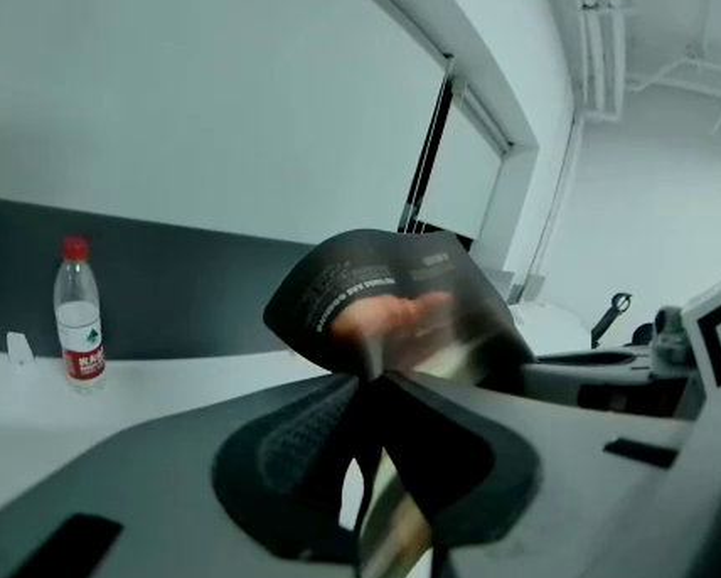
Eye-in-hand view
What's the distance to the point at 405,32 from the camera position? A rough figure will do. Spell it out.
Twenty inches

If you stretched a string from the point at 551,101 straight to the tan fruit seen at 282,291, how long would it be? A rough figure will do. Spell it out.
Not in view

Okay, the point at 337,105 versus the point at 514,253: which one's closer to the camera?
The point at 337,105

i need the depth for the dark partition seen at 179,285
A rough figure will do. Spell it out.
Fourteen inches

